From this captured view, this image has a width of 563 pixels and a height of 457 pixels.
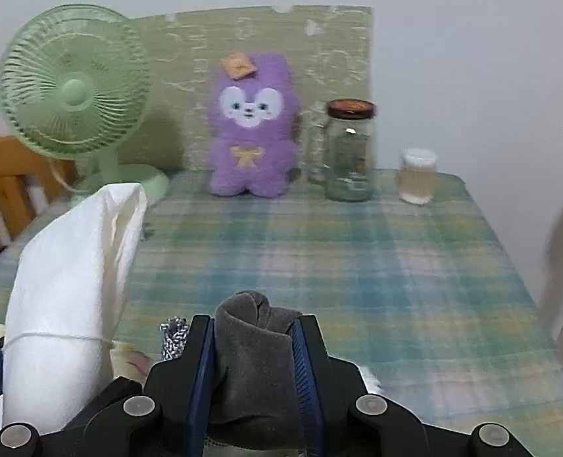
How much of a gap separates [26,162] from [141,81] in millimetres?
391

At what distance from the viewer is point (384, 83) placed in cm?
62.3

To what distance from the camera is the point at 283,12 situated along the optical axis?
572 mm

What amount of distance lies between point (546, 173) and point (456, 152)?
213mm

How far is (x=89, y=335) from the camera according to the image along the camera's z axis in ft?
0.338

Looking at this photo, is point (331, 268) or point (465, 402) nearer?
point (465, 402)

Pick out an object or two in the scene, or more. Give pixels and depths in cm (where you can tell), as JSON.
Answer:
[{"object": "rolled grey cloth", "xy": [256, 385], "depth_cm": 11.2}, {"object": "plaid-covered table", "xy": [321, 248], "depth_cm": 50.5}, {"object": "grey-white cord", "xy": [173, 338]}]

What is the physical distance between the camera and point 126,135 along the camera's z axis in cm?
52.4

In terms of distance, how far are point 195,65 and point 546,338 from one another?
63.2 centimetres

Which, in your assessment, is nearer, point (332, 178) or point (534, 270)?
point (332, 178)

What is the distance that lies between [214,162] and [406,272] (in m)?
0.329

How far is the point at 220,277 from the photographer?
0.458 metres

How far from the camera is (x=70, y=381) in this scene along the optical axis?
9.7 cm

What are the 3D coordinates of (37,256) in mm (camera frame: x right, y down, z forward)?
(-79, 9, 114)

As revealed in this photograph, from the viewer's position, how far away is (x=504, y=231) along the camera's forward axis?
746mm

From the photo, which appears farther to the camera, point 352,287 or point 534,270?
point 534,270

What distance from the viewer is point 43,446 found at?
0.208 feet

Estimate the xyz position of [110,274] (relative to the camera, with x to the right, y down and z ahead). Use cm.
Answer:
(-5.1, 1.4, 11.4)
